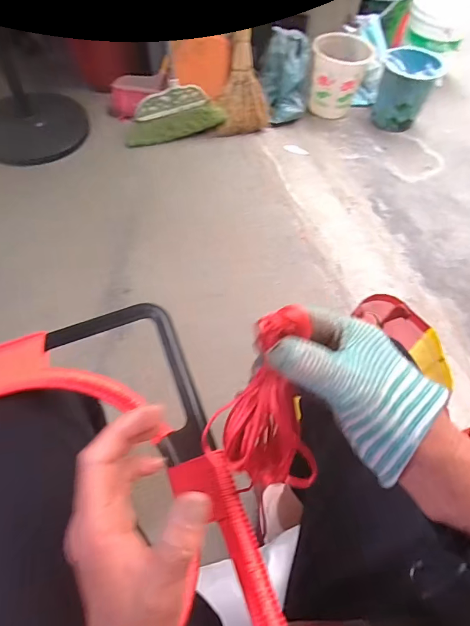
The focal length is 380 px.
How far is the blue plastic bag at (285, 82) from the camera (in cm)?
146.6
